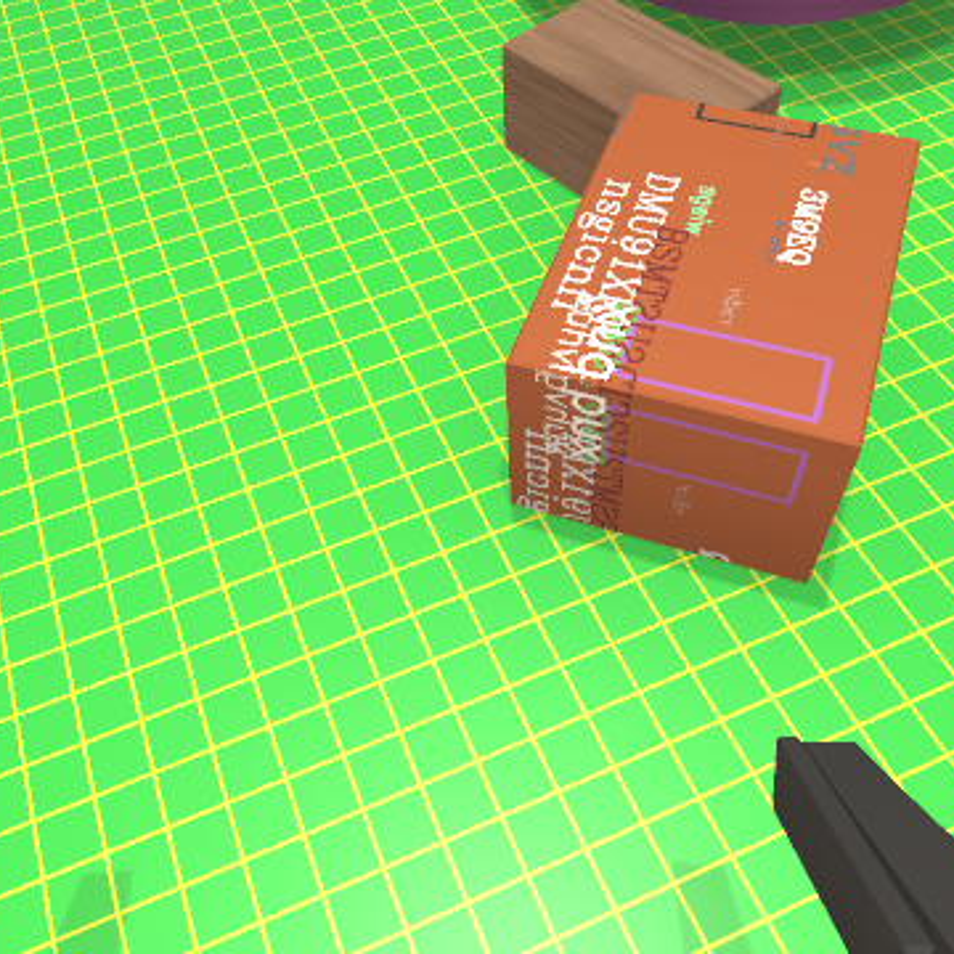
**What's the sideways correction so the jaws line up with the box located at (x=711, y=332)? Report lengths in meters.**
0.056 meters to the right

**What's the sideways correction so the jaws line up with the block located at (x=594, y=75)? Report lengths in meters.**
0.043 meters to the right

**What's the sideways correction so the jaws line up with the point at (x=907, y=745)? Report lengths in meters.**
0.092 meters to the right

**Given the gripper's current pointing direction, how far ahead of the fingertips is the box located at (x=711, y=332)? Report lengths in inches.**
about 3.6 inches

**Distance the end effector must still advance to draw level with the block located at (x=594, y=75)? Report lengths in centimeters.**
about 18.0 centimeters

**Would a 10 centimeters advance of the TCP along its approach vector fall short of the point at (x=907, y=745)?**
no

